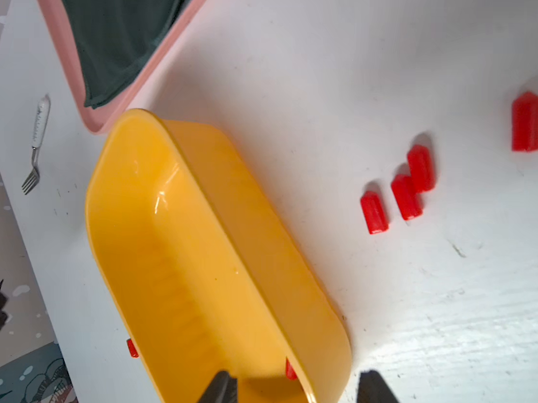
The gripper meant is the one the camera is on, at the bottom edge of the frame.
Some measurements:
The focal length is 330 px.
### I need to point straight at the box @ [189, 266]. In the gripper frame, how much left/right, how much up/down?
Left: 9.8 centimetres, then down: 10.1 centimetres.

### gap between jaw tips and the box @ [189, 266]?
23.5 centimetres.

